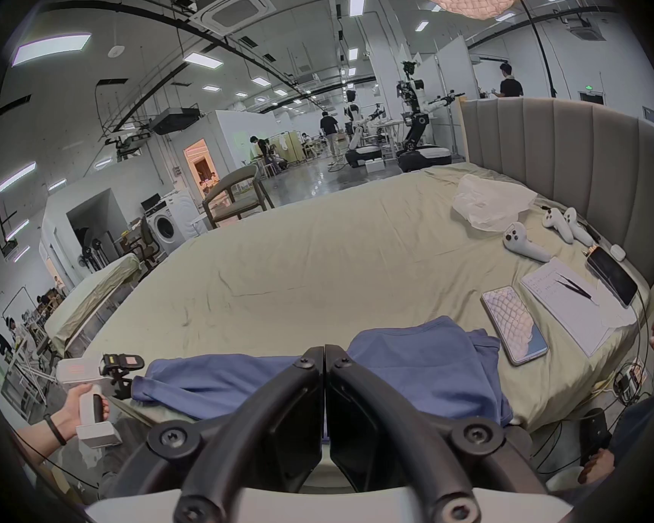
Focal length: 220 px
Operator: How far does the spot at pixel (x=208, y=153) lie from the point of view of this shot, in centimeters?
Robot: 625.4 cm
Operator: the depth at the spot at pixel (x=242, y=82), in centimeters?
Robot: 552.6 cm
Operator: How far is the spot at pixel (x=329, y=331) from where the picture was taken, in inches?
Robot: 15.1 in
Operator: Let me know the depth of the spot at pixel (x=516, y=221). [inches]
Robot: 16.5 in
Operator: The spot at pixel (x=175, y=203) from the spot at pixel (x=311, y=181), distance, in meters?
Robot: 2.630 m
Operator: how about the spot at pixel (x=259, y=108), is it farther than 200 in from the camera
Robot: yes
